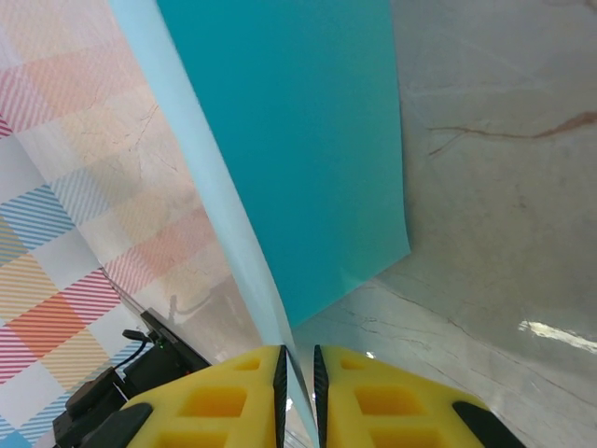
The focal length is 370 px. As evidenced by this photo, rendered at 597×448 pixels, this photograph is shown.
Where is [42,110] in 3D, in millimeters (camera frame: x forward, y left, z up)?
(306, 212, 97)

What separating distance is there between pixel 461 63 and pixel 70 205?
554 millimetres

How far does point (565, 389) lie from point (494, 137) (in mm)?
59

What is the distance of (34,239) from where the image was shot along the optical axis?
1.994 ft

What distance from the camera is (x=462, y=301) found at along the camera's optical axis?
0.285 feet

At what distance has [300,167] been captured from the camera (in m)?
0.069

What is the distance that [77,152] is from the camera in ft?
0.959

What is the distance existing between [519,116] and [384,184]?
0.088 ft

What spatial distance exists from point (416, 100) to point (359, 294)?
0.216 feet

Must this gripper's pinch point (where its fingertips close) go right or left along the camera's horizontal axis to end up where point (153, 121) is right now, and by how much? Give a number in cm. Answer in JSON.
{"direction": "left", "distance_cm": 6.2}

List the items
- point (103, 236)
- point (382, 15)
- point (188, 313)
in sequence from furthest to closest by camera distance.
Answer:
point (103, 236)
point (188, 313)
point (382, 15)

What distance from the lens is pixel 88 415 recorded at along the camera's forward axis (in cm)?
37.6

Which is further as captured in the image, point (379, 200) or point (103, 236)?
point (103, 236)

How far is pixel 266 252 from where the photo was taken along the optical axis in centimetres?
7.4

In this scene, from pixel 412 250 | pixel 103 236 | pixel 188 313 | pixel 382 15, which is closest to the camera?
pixel 382 15

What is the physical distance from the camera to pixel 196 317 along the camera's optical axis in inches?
12.07

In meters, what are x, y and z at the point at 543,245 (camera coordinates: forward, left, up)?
(0.066, -0.045, -0.004)

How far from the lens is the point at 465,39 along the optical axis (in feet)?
0.186

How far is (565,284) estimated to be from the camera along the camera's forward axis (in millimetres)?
66

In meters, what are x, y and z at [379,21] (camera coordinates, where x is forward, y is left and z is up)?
(0.062, -0.015, 0.035)

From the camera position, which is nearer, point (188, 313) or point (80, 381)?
point (188, 313)

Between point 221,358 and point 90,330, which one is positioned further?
point 90,330

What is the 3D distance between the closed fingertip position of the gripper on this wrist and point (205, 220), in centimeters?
10.0

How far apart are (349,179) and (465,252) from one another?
3.0cm

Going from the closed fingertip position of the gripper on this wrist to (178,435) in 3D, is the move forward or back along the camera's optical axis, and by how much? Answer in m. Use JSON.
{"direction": "back", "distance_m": 0.035}

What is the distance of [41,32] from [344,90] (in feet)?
0.706

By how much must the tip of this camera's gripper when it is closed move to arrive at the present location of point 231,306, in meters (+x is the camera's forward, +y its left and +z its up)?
(0.128, 0.039, -0.014)
